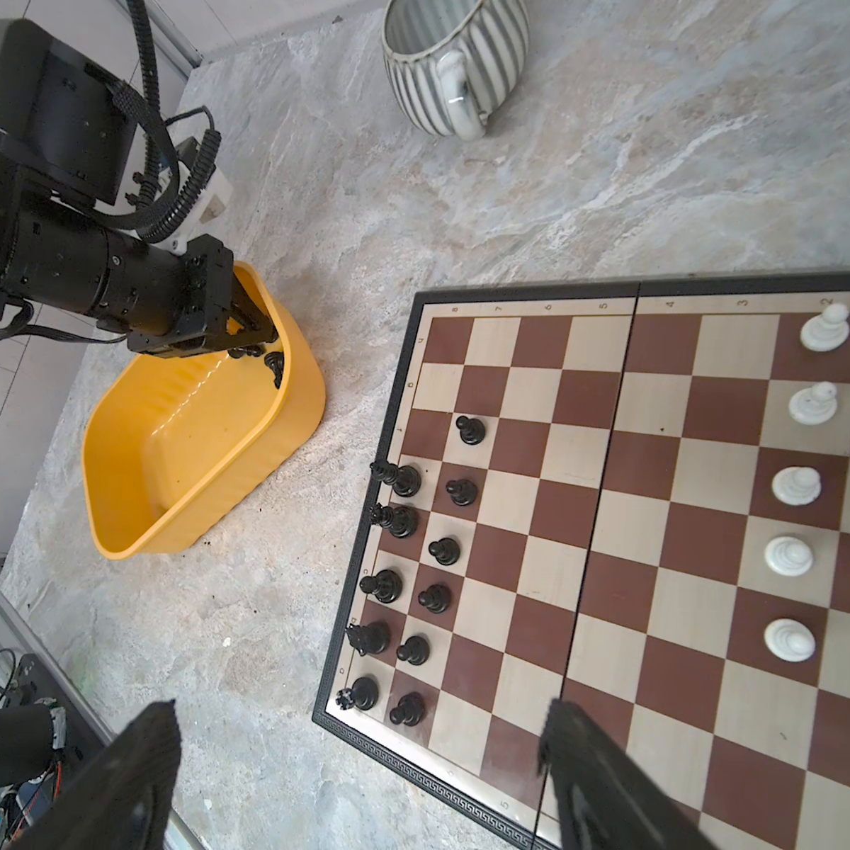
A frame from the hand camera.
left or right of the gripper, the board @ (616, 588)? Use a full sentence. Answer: The lateral correction needed for the board is to the right.
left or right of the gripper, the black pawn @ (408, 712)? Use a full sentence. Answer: The lateral correction needed for the black pawn @ (408, 712) is to the right.
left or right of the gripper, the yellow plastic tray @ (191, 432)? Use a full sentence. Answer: The lateral correction needed for the yellow plastic tray is to the left.
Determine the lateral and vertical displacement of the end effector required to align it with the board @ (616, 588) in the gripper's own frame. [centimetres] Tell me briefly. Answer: It's 13.5 cm right and 7.8 cm down.
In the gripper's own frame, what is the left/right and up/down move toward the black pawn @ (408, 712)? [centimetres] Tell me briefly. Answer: It's 3.2 cm right and 15.9 cm down.
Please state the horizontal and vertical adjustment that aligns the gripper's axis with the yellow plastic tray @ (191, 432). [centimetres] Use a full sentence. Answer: It's 16.0 cm left and 10.5 cm down in the gripper's frame.
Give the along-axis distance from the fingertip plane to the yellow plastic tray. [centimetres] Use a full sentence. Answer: Measured along the approach axis, the fingertips are short of the yellow plastic tray by 37.7 cm.
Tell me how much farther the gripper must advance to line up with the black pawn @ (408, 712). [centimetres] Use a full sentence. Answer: The gripper's remaining advance to be level with the black pawn @ (408, 712) is 12.3 cm.
